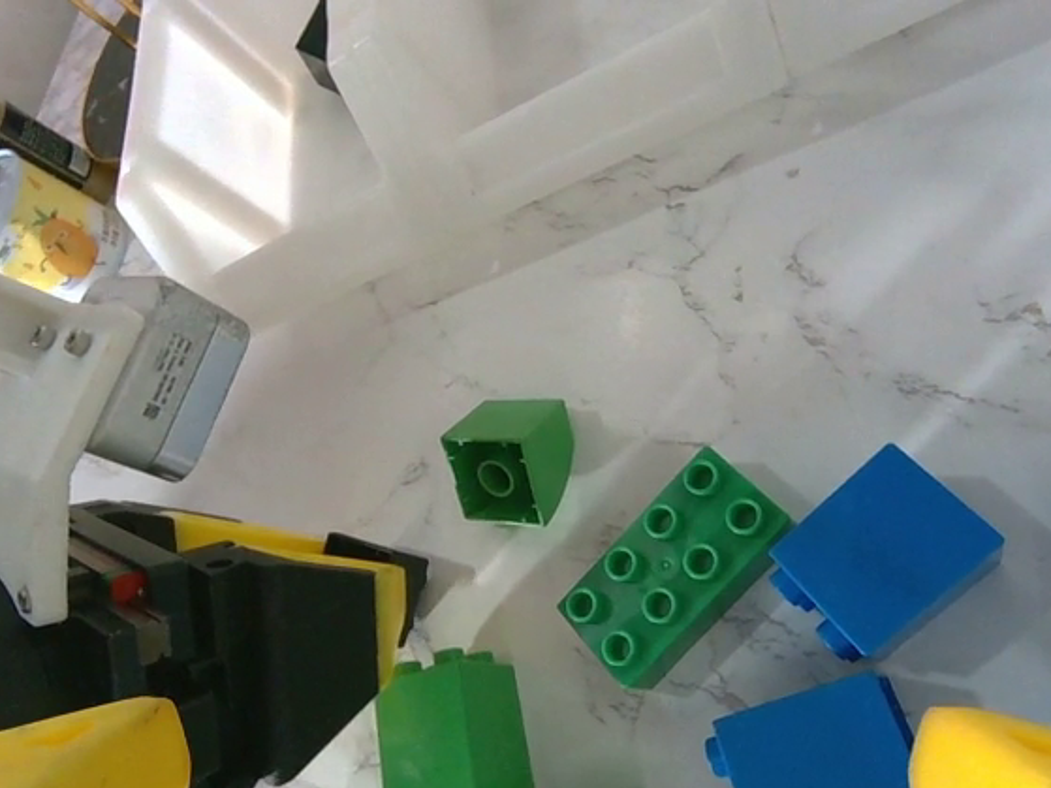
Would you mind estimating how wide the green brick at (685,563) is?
3.4 cm.
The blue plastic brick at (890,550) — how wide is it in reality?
3.9 cm.
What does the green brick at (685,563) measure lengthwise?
6.1 cm.
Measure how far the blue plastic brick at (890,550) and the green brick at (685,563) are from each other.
5.0 cm.
